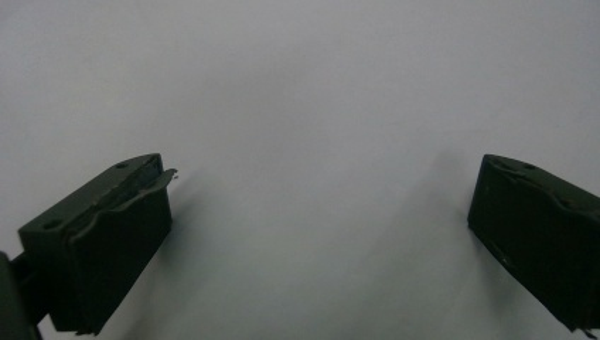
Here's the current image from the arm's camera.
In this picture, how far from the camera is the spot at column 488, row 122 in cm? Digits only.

11.0

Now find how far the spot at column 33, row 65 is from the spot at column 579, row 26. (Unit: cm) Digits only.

22.3

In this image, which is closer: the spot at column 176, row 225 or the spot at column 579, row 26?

spot at column 176, row 225

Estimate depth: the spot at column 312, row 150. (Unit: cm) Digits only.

10.4

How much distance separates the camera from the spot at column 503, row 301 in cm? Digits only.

8.6

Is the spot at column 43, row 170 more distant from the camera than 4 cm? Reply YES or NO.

YES

